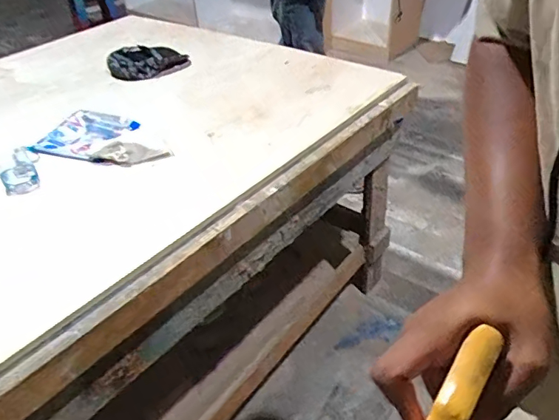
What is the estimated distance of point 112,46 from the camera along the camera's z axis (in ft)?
4.45

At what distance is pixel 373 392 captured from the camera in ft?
4.18

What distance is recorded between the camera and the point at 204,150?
3.319 feet

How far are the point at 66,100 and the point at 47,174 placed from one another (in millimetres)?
302

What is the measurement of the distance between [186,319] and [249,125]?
1.559 feet

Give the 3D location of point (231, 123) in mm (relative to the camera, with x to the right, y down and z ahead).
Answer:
(-110, -201, 1073)

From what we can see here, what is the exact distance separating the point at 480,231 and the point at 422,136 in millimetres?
2050

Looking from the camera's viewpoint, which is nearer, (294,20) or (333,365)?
(333,365)

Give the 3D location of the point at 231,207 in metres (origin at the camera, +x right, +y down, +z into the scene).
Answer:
(-0.084, -0.005, 0.819)

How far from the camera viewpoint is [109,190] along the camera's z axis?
94.0cm

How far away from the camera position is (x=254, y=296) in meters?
1.65

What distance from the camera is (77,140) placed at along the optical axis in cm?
99.2

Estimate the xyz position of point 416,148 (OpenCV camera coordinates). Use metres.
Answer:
(0.630, -0.280, 2.130)

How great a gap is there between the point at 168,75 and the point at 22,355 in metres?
0.86

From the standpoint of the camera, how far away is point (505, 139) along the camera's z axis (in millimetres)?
380

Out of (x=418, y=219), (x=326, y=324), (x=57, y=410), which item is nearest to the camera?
(x=57, y=410)

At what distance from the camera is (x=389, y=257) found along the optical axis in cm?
165.5

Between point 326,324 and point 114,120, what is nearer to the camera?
point 114,120

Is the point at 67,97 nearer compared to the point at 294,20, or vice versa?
the point at 67,97

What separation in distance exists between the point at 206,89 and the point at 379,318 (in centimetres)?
89.9

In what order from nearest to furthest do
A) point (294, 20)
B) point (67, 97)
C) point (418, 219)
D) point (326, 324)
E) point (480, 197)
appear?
1. point (480, 197)
2. point (67, 97)
3. point (326, 324)
4. point (294, 20)
5. point (418, 219)

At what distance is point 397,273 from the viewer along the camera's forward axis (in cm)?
162.7

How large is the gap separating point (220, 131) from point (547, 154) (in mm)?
804
